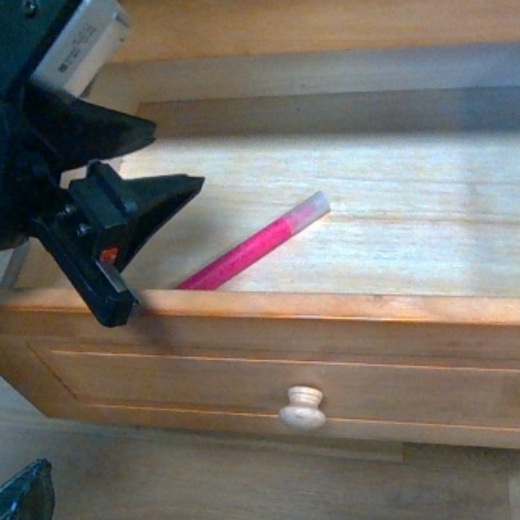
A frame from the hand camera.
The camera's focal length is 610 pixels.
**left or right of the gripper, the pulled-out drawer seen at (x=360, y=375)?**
right

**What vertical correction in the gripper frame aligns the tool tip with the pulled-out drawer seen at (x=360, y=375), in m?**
down 0.097

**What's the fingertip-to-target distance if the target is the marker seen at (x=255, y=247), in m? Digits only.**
0.314

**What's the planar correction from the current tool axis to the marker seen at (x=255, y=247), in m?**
right 0.002 / down 0.081

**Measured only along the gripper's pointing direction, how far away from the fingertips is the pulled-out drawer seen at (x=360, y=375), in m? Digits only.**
0.174

